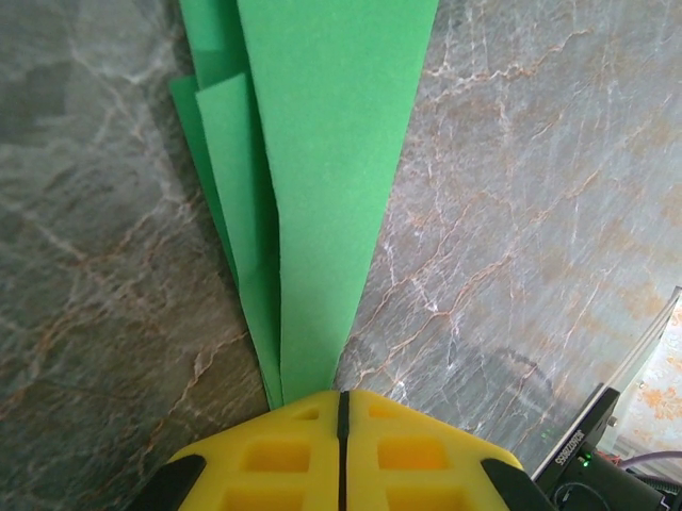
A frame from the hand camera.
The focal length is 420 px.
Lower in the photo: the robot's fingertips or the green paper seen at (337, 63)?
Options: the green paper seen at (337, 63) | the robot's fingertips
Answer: the robot's fingertips
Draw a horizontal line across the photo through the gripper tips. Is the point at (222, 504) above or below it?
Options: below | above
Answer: below
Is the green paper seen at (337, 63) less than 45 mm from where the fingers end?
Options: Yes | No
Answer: No
